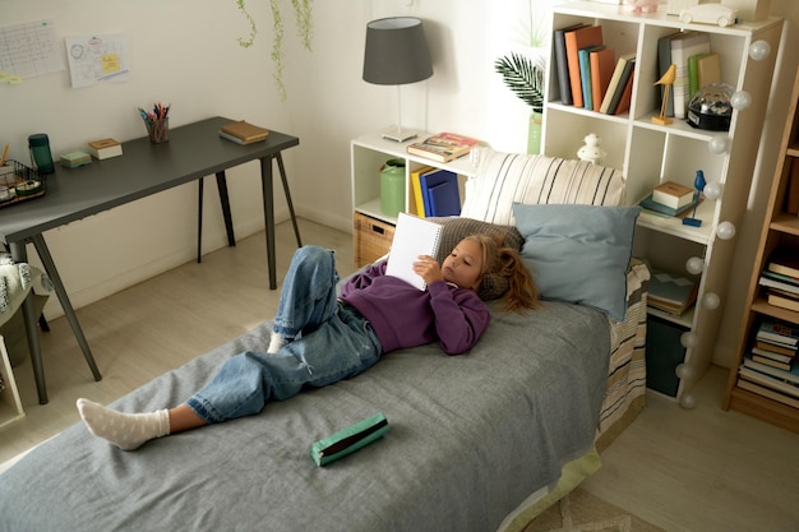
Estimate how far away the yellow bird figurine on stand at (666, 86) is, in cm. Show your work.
Endpoints: (669, 65), (664, 125)
Actual span ≈ 19.3 cm
Span in pixels = √((669 − 664)² + (125 − 65)²) = 60 px
Focal length ≈ 780 px
Depth = focal length × actual span / span in pixels = 780 × 19.3 / 60 = 250.9 cm
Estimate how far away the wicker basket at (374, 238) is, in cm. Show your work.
Endpoints: (358, 211), (358, 266)
Actual span ≈ 25.1 cm
Span in pixels = 266 − 211 = 55 px
Depth = focal length × actual span / span in pixels = 780 × 25.1 / 55 = 356.0 cm
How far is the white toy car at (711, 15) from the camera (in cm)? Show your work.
Endpoints: (679, 13), (736, 19)
Actual span ≈ 17.3 cm
Span in pixels = √((736 − 679)² + (19 − 13)²) = 57 px
Depth = focal length × actual span / span in pixels = 780 × 17.3 / 57 = 236.7 cm
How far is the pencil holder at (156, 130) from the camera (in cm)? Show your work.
Endpoints: (156, 119), (156, 143)
Actual span ≈ 10.2 cm
Span in pixels = 143 − 119 = 24 px
Depth = focal length × actual span / span in pixels = 780 × 10.2 / 24 = 331.5 cm
